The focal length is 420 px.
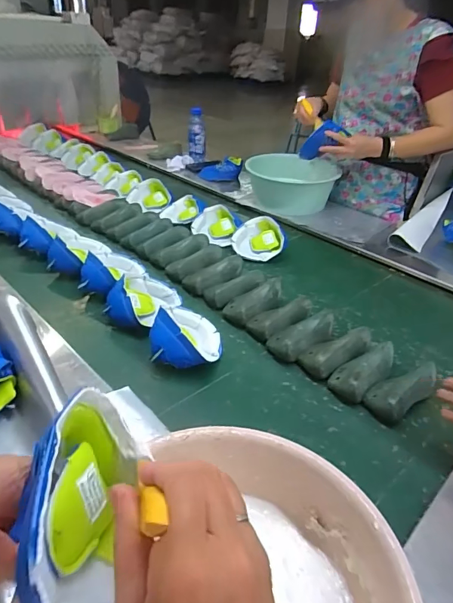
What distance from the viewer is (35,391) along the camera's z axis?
62.3 cm

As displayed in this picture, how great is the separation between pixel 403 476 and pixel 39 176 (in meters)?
1.464

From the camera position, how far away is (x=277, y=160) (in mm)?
1512

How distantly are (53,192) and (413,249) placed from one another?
1.151 m

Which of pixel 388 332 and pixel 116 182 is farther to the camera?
pixel 116 182

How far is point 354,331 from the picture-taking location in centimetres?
80.0

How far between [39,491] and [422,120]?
1454 millimetres

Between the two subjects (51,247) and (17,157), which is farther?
(17,157)

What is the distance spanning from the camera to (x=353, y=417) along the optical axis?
0.696 m

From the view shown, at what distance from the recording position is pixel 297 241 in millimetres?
1307

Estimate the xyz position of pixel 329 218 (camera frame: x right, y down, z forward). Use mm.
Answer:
(345, -279, 1409)

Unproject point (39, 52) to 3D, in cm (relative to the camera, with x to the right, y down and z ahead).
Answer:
(-82.4, -110.3, 187.7)

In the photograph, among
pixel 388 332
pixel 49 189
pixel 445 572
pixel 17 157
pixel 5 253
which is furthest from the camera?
pixel 17 157

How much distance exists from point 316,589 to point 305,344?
0.447 m

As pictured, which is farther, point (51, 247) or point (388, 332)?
point (51, 247)

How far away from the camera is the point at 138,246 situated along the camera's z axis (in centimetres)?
113.6

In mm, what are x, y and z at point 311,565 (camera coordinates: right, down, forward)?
(86, 268, 435)

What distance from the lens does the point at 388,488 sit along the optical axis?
23.31 inches

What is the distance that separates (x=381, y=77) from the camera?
4.089 feet

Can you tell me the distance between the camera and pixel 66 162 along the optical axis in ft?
5.792

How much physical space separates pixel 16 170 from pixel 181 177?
2.041 feet

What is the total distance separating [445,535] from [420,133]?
3.710 ft

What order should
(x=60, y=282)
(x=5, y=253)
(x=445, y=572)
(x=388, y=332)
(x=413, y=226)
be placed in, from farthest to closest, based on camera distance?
(x=413, y=226)
(x=5, y=253)
(x=60, y=282)
(x=388, y=332)
(x=445, y=572)
